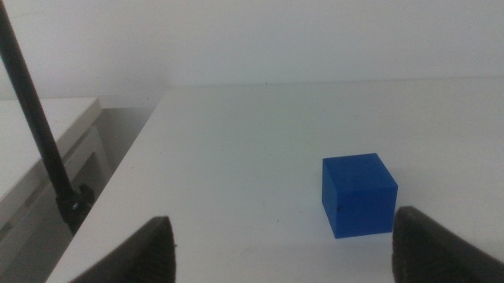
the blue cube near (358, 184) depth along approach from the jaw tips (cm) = 17.6
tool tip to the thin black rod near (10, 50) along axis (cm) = 30.2
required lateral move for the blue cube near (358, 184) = right
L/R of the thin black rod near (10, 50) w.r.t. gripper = left
